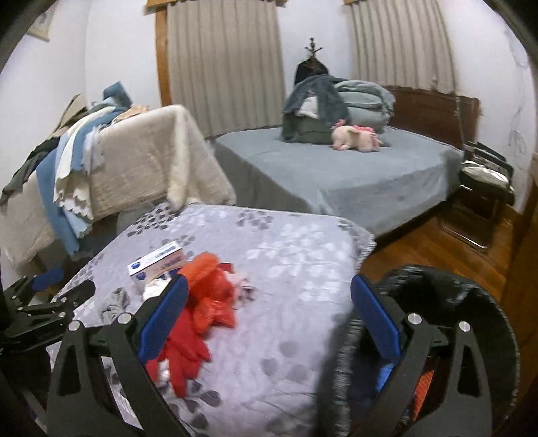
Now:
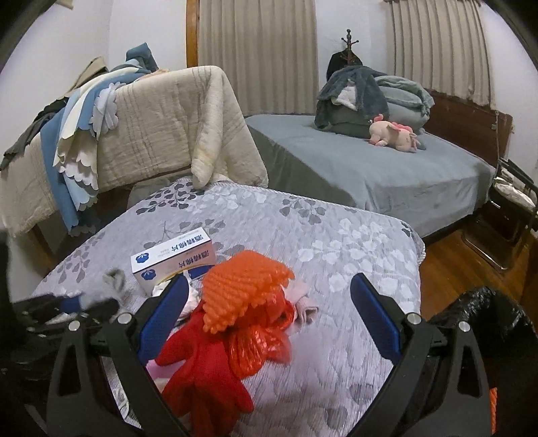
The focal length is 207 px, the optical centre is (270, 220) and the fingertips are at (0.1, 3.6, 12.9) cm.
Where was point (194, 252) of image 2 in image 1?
[170, 258]
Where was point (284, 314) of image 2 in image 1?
[228, 292]
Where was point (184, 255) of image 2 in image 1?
[163, 261]
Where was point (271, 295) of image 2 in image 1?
[215, 277]
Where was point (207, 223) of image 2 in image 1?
[182, 238]
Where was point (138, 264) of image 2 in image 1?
[133, 269]
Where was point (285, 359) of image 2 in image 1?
[232, 324]
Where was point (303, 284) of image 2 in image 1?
[243, 272]
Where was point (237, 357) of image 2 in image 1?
[196, 321]
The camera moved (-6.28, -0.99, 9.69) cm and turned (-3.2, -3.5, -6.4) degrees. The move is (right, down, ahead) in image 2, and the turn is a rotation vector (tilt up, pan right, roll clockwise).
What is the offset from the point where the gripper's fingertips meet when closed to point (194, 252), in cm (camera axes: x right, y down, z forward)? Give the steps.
In image 1: (170, 258)
Lens distortion: too large to triangulate
Estimated depth ~ 22.7 cm
Right of the camera ~ -8.8 cm
Down from the camera ~ 3.7 cm
Offset = (right, down, depth) - fingertips = (-8.8, 3.7, 22.7) - (0.1, 3.6, 12.9) = (-8.9, 0.1, 9.8) cm
Is that point where the fingertips would close? no
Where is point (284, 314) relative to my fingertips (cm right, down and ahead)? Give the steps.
In image 1: (228, 292)
Lens distortion: too large to triangulate
Estimated depth ~ 17.3 cm
Right of the camera ~ 1.3 cm
Down from the camera ~ 8.5 cm
Offset = (right, down, depth) - fingertips = (1.3, 8.5, 17.3) - (0.1, 3.6, 12.9) = (1.2, 4.9, 4.4) cm
Is that point where the fingertips would close? no
